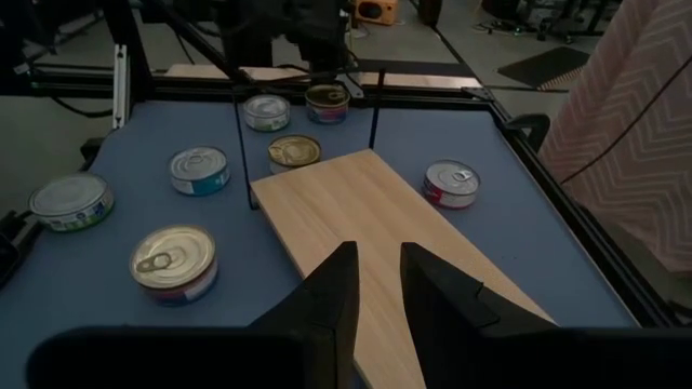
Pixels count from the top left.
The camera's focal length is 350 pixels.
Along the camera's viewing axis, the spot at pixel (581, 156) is one hundred seventy-three centimetres out.
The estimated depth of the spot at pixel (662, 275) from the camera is one hundred fifty-eight centimetres.
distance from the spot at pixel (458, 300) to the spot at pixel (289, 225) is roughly thirty-six centimetres
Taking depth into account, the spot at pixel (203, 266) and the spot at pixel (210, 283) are three centimetres apart.
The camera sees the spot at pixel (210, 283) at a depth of thirty-nine centimetres.
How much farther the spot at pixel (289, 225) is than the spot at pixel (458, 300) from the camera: thirty-five centimetres.
